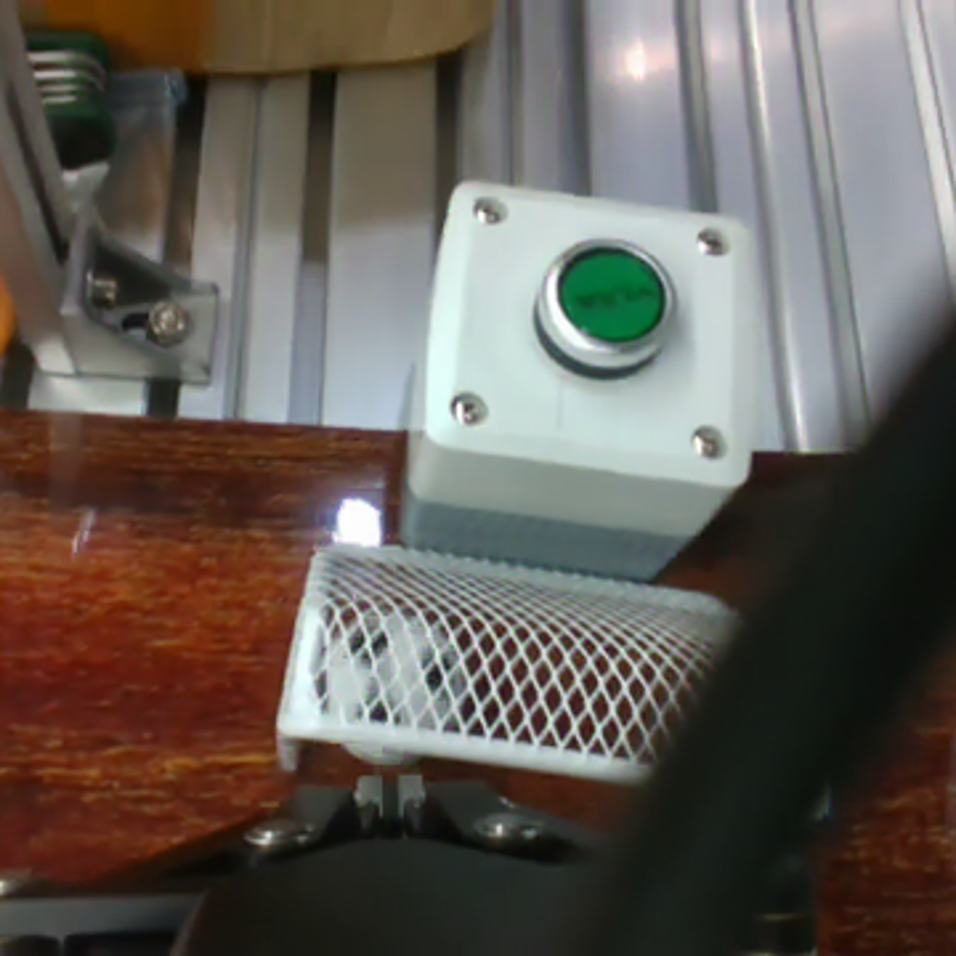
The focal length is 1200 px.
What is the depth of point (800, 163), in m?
0.384
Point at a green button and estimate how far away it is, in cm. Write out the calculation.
Position in the image: (612, 296)
Edges: (575, 258), (648, 331)
Span in the image = sqrt((648 - 575)**2 + (331 - 258)**2) = 103 px
Physical span ~ 2.2 cm
Distance from the camera = focal length * physical span / span in the image = 1200 * 2.2 / 103 = 25.6 cm
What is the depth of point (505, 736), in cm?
24.6
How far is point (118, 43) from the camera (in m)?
0.349
